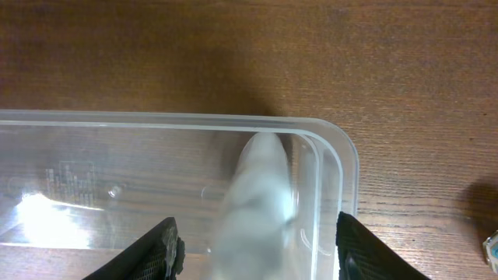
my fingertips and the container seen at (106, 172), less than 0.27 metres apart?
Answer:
Yes.
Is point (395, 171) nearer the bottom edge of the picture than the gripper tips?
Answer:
No.
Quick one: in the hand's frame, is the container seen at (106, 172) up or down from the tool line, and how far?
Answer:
Down by 0.042 metres.
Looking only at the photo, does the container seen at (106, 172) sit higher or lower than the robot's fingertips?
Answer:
Higher.
